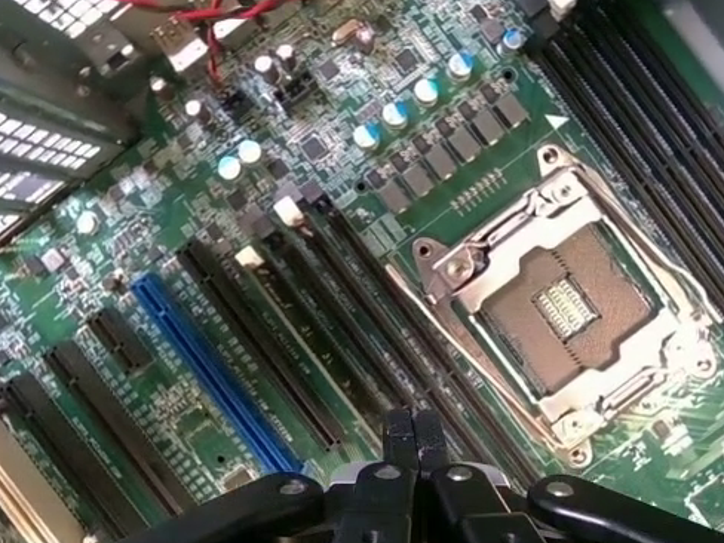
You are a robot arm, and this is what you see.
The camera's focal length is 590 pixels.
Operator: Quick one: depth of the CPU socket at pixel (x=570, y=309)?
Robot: 210mm
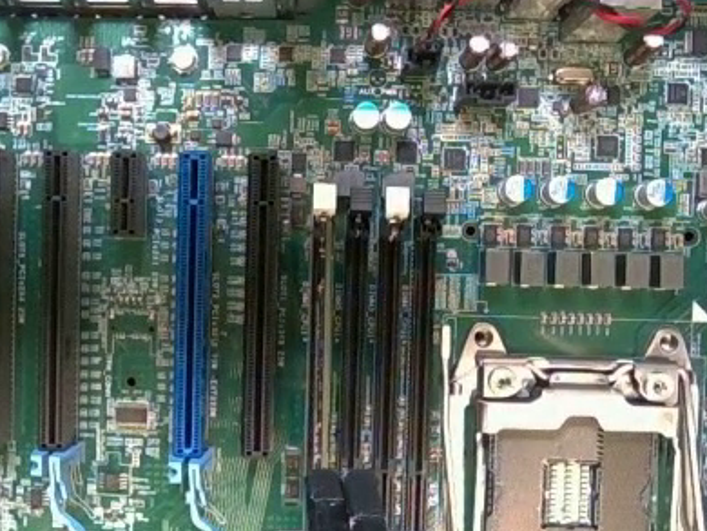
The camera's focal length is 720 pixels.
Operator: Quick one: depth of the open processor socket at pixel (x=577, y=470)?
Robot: 221mm
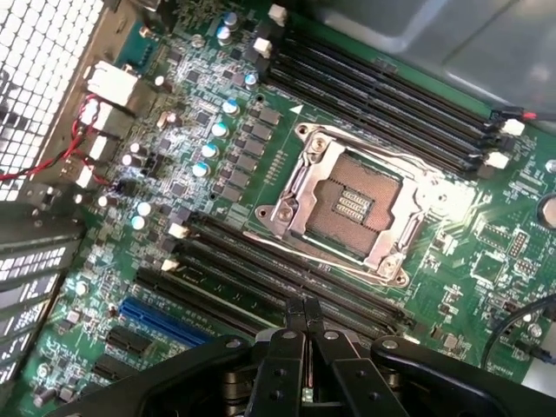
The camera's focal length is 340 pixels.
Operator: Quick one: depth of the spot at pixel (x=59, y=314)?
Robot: 216mm
